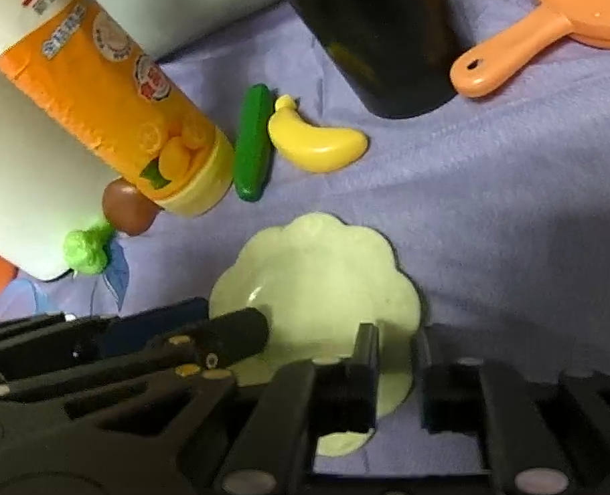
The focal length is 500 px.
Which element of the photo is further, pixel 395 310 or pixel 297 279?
pixel 297 279

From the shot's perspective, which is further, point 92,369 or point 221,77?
point 221,77

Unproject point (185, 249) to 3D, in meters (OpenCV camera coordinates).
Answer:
(-0.065, 0.002, 0.265)

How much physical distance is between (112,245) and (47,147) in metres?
0.078

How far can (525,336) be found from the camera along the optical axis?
5.87 inches

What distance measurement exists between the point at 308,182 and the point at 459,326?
106mm

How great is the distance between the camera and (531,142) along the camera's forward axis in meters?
0.176

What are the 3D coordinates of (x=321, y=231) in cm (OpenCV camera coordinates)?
(0.6, -0.6, 18.8)

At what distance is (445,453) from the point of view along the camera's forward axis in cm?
14.7

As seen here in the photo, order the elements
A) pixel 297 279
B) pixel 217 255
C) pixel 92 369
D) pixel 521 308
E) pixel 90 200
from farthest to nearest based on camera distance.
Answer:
pixel 90 200 > pixel 217 255 > pixel 297 279 > pixel 521 308 > pixel 92 369

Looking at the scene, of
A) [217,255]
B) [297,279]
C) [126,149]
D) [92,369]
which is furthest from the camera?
[217,255]

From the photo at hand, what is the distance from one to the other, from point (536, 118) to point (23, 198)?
30.1 centimetres

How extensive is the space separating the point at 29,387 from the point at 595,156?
0.202 metres

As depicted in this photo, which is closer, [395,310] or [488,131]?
[395,310]

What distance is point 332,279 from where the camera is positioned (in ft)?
0.592

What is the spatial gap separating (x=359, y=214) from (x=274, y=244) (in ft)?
0.131

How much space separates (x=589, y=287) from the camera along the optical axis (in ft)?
0.470

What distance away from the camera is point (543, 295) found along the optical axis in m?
0.151

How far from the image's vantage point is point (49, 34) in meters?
0.177

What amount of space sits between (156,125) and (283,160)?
68 mm

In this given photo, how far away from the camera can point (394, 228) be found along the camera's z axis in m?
0.196

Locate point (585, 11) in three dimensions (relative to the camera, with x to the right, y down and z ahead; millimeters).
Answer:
(121, -106, 177)

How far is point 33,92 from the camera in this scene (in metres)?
0.193
